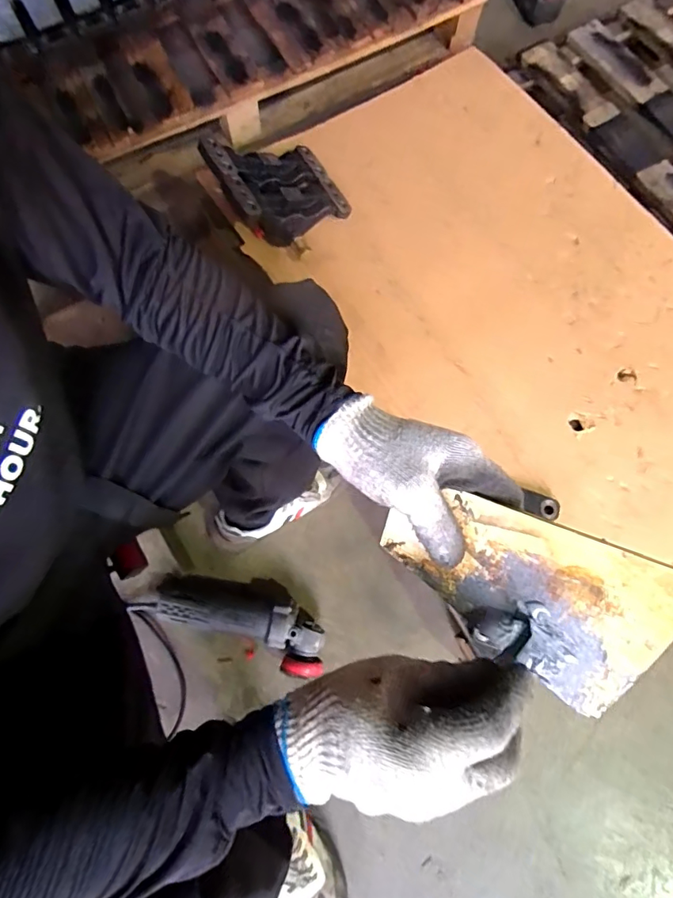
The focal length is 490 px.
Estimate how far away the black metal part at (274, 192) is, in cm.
81.7
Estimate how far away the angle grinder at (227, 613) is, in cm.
76.0
